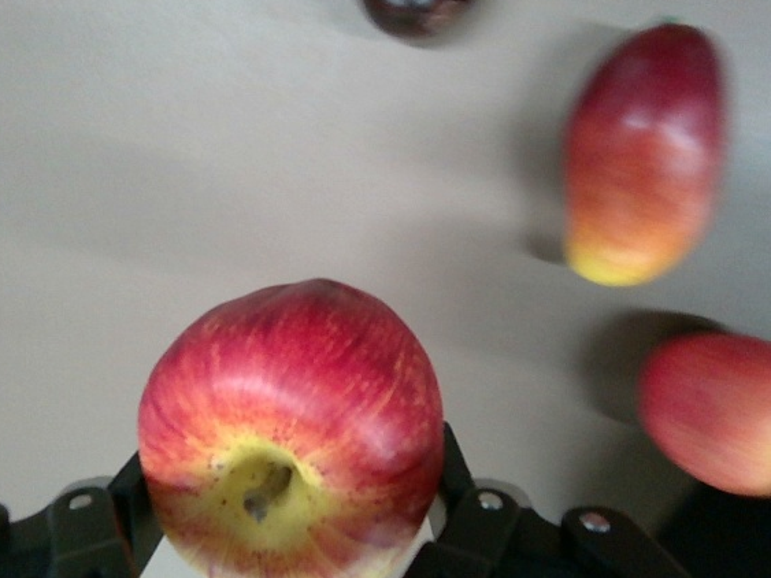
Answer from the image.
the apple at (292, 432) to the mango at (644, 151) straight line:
20.2 cm.
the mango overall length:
11.6 cm.
